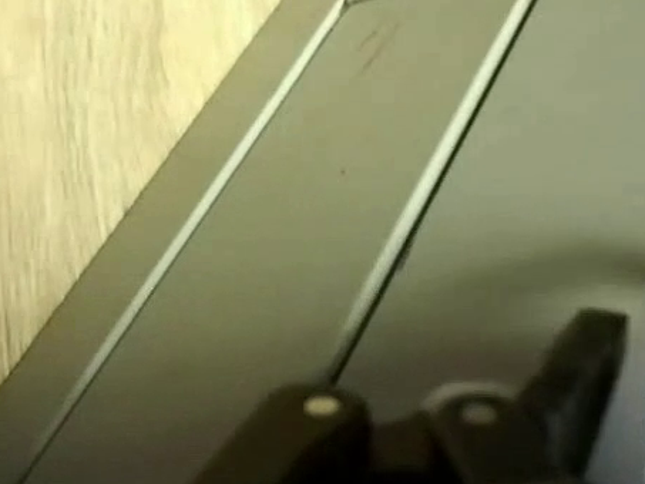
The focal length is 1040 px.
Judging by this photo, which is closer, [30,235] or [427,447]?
[427,447]

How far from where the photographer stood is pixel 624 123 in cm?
24.1

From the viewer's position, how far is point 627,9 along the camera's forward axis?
276 mm

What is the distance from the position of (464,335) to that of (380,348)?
0.022m

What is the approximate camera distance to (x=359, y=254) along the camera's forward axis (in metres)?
0.263

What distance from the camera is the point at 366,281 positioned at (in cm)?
25.3

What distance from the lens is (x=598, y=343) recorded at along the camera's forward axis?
0.485 feet

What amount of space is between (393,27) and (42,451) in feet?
0.562

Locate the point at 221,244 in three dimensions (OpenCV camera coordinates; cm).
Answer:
(-2.9, 0.1, 30.7)

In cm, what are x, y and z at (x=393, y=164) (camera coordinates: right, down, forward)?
(2.0, -2.1, 28.5)

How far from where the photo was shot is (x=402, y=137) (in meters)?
0.293

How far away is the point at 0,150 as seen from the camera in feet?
1.068

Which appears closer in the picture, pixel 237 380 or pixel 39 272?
pixel 237 380

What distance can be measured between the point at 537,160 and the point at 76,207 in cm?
16.0

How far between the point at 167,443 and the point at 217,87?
0.171m

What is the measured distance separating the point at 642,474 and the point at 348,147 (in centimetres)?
21.1

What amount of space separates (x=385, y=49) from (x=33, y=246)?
126mm

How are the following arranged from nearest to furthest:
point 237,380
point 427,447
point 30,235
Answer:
point 427,447 < point 237,380 < point 30,235

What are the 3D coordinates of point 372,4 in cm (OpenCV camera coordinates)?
(1.8, -8.3, 36.9)

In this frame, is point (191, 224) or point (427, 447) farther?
point (191, 224)

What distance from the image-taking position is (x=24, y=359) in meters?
0.324

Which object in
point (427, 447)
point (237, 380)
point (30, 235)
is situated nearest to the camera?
point (427, 447)

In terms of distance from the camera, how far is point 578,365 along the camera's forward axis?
14.3 cm
